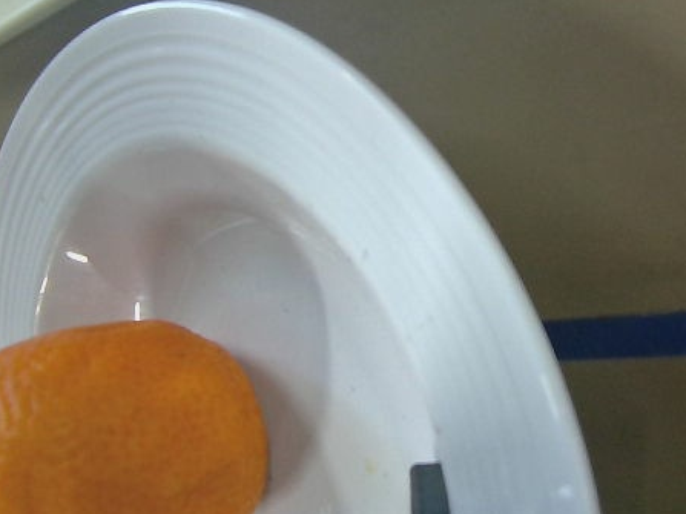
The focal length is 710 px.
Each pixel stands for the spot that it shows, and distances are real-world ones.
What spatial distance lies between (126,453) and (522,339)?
0.099 metres

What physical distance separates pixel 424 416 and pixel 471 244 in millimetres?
57

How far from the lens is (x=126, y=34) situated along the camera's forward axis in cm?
15.9

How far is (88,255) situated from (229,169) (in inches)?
2.94

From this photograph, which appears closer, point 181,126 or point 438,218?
point 438,218

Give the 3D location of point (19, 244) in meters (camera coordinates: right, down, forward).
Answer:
(-0.096, -0.004, 0.221)

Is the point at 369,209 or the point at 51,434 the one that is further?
the point at 51,434

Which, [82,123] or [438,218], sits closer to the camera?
[438,218]

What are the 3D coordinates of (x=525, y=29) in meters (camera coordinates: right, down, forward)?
(0.040, -0.050, 0.152)

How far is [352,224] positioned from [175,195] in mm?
74

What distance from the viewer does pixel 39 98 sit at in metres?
0.191

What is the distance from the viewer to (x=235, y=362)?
0.199 meters

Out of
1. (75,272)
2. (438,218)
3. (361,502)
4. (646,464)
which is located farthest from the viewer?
(75,272)

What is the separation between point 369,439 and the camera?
17.4 centimetres

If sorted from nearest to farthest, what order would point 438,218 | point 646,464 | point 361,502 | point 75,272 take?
1. point 438,218
2. point 646,464
3. point 361,502
4. point 75,272

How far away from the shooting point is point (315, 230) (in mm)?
152

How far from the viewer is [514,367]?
0.361 feet

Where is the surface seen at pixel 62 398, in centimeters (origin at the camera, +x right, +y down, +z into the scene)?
(-6.2, 3.1, 16.4)

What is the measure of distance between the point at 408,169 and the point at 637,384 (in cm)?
7.7

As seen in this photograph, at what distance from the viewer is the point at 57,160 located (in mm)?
196

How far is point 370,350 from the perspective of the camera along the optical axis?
167mm

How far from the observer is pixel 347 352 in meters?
0.175
